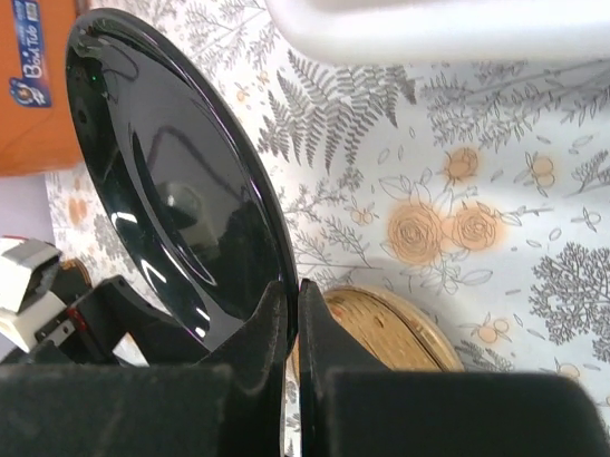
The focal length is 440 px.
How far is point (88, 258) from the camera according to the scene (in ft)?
2.282

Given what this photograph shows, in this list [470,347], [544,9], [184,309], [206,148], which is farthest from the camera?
[470,347]

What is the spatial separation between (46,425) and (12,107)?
1.907ft

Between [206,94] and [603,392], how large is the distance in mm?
253

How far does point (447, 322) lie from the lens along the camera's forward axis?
28.9 cm

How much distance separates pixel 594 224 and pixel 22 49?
58.1cm

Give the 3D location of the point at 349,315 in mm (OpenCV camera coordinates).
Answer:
(33, 65, 327)

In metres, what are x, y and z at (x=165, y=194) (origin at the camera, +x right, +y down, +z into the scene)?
(-0.065, -0.016, 0.205)

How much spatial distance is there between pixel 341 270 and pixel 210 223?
0.173 metres

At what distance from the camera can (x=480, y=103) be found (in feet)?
0.830

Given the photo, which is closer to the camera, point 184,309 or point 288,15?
point 288,15

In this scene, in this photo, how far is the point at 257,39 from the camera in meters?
0.365

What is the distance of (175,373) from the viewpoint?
34 millimetres

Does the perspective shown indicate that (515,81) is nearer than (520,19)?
No

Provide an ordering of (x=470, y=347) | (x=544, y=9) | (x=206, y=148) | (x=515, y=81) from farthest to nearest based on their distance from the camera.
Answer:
(x=470, y=347) > (x=515, y=81) > (x=206, y=148) > (x=544, y=9)

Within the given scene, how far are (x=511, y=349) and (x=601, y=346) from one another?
0.156 feet

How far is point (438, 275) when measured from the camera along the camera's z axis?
0.946 ft

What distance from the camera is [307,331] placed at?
0.097m

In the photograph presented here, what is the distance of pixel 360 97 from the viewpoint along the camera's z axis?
30.7 centimetres

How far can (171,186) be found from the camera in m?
0.199

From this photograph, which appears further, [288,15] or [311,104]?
[311,104]

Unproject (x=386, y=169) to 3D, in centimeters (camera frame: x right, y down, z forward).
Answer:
(5.6, -4.0, 30.2)

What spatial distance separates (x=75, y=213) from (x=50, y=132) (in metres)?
0.202
